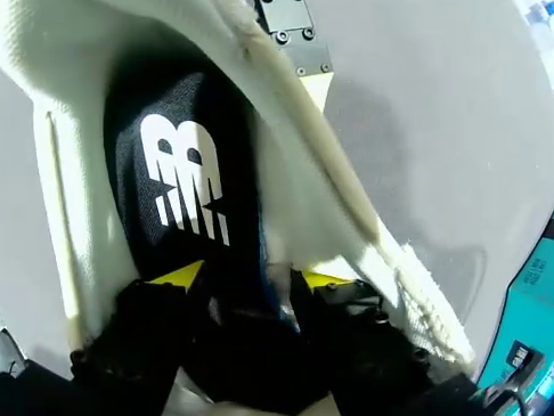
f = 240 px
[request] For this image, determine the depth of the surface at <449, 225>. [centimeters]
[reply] 15.7
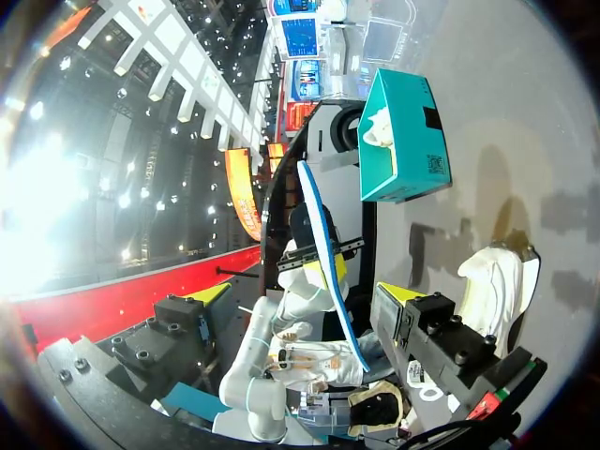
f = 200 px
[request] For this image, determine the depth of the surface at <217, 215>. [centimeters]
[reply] 682.6
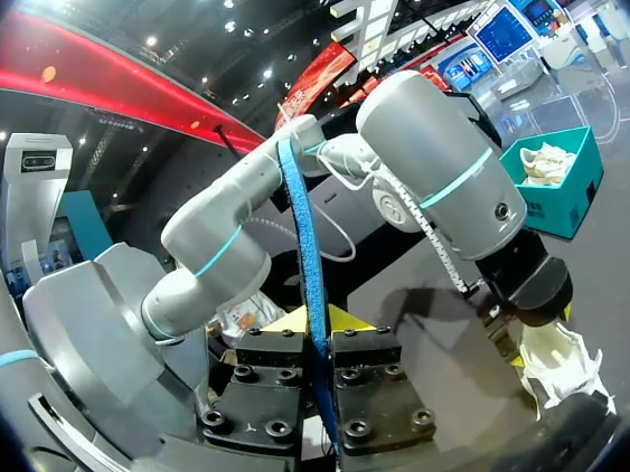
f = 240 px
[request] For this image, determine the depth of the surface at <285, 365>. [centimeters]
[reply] 7.9
